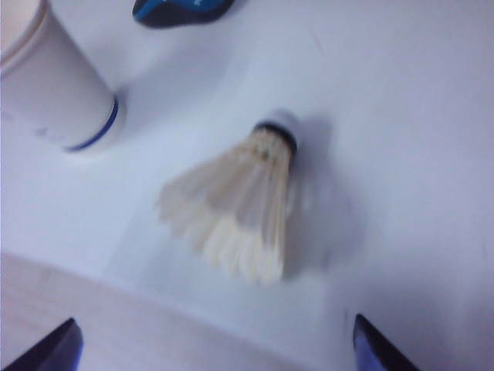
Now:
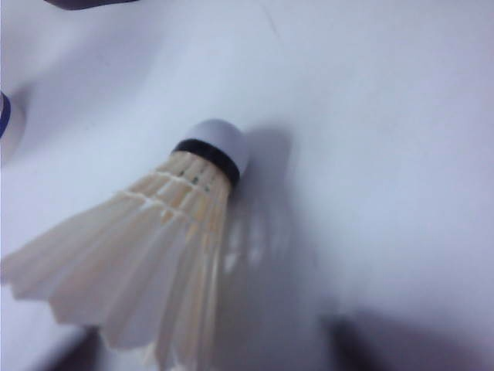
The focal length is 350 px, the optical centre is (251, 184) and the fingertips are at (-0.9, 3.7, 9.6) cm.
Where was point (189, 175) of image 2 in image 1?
[267, 142]
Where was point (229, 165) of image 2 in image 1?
[291, 139]
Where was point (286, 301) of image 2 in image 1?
[330, 231]
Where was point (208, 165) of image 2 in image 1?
[278, 137]
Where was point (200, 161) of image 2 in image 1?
[273, 134]
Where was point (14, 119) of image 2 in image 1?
[119, 112]
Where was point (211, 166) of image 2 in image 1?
[280, 138]
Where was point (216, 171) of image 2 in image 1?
[283, 142]
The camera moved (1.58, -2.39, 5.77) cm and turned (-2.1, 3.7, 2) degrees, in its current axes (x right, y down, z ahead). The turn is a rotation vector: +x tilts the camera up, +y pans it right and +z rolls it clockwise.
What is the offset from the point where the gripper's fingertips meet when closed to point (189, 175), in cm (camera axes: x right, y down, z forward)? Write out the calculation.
Same point in image 1: (267, 142)
Lens distortion: small
With the camera's turn undone = (267, 142) rotated by (2.1, -3.7, -2) degrees = (243, 129)
Disparity in x = 243 - 189 = 54 px
Pixels from centre = 243 - 251 = -8 px
Depth = (focal length * move right - pixels from centre * move ahead) / disparity = (350 * 1.58 - (-8) * 5.77) / 54 = (553 - (-46.16)) / 54 = 599.16 / 54 = 11.1 cm
Right of the camera = (x - centre x) * depth / focal length = (189 - 251) * 11.1 / 350 = -2.0 cm
Down from the camera = (y - centre y) * depth / focal length = (175 - 184) * 11.1 / 350 = -0.3 cm
Offset = (right, down, depth) - fingertips = (-2.0, -0.3, 11.1) - (-0.9, 3.7, 9.6) = (-1.1, -4.0, 1.5) cm
Would the fingertips close on that exact spot? no
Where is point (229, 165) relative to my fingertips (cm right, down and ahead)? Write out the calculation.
Same point in image 1: (291, 139)
Lens distortion: small
With the camera's turn undone = (291, 139) rotated by (2.1, -3.7, -2) degrees = (267, 125)
Disparity in y = 125 - 165 = -40 px
Pixels from centre = 125 - 184 = -59 px
Depth = (focal length * move down - pixels from centre * move ahead) / disparity = (350 * (-2.39) - (-59) * 5.77) / (-40) = (-836.5 - (-340.43)) / (-40) = -496.07 / (-40) = 12.4 cm
Right of the camera = (x - centre x) * depth / focal length = (229 - 251) * 12.4 / 350 = -0.8 cm
Down from the camera = (y - centre y) * depth / focal length = (165 - 184) * 12.4 / 350 = -0.7 cm
Offset = (right, down, depth) - fingertips = (-0.8, -0.7, 12.4) - (-0.9, 3.7, 9.6) = (0.1, -4.4, 2.8) cm
Would the fingertips close on that exact spot? no
